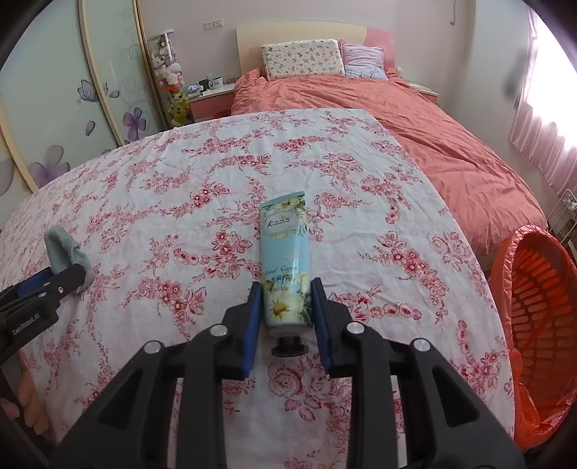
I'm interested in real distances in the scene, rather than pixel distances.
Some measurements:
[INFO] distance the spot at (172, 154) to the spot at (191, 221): 6 inches
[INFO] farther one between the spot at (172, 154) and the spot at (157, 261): The spot at (172, 154)
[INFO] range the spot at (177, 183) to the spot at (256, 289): 6 inches
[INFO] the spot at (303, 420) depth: 3 inches
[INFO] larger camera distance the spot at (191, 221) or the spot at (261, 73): The spot at (261, 73)
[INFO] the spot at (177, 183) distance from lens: 8 inches
